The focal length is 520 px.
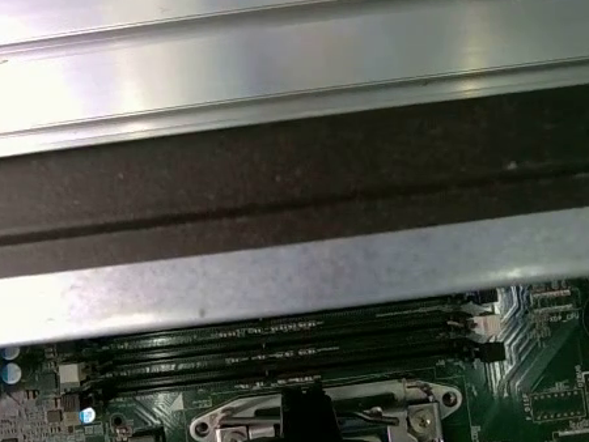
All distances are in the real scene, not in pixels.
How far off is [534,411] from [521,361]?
0.02m

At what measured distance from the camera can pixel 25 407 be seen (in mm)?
193

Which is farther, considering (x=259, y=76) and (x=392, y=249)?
(x=259, y=76)

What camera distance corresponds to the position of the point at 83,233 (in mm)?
49

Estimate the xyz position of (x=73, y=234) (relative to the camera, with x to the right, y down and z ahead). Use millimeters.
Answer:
(-21, 1, 49)

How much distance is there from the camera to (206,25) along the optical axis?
0.23m

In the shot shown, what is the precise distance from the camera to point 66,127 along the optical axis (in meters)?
0.23

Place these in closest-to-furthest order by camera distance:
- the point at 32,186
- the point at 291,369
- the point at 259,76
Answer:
1. the point at 32,186
2. the point at 291,369
3. the point at 259,76

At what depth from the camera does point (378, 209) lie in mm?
50

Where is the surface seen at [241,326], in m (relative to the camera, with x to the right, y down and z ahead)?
(-0.020, 0.040, 0.195)

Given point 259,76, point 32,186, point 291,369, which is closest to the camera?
point 32,186

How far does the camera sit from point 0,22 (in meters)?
0.23

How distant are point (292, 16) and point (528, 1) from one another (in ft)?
0.34

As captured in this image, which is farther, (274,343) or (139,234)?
(274,343)

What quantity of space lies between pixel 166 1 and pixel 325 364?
17.0 centimetres

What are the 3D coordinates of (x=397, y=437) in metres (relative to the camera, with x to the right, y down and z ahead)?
(0.037, 0.079, 0.187)

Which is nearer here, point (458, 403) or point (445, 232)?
point (445, 232)

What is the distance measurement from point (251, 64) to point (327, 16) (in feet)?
0.13

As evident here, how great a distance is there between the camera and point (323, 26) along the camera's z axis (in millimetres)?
229

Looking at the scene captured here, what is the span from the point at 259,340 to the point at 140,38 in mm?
142

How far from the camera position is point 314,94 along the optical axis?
0.23 meters

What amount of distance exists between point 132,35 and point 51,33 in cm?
3.7

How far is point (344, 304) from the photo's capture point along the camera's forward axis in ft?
0.16
